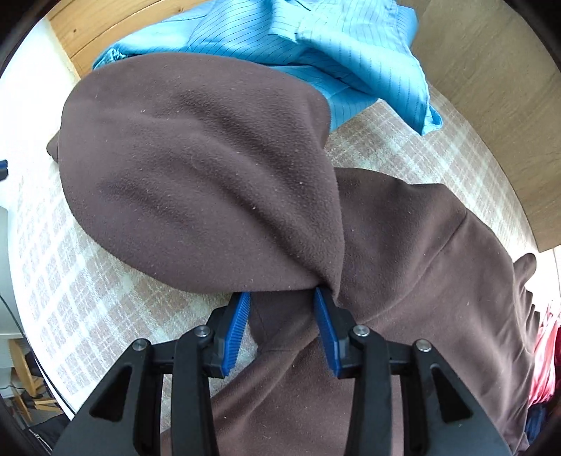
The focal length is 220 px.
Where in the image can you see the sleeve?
(196, 168)

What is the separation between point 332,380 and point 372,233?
98mm

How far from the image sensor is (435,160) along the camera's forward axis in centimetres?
16.7

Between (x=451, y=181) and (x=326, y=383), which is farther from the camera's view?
(x=451, y=181)

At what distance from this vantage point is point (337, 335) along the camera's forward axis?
0.229 feet

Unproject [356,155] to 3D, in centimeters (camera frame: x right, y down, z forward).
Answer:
(6.2, -6.4, 16.2)

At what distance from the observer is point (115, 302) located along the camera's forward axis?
131mm

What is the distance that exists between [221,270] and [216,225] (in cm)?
1.9

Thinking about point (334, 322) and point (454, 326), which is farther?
point (454, 326)

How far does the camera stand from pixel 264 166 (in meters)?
0.079

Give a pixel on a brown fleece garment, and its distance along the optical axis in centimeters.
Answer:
[403,281], 11.2 centimeters

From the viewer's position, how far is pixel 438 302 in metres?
0.122

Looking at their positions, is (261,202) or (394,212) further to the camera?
(394,212)

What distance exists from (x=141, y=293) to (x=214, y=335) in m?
0.103

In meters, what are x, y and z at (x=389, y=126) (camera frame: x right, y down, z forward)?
(0.107, -0.106, 0.173)

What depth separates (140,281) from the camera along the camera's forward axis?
0.446ft

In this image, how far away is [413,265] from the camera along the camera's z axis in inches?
4.51

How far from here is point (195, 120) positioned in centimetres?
7.3

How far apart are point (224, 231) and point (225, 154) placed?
29mm
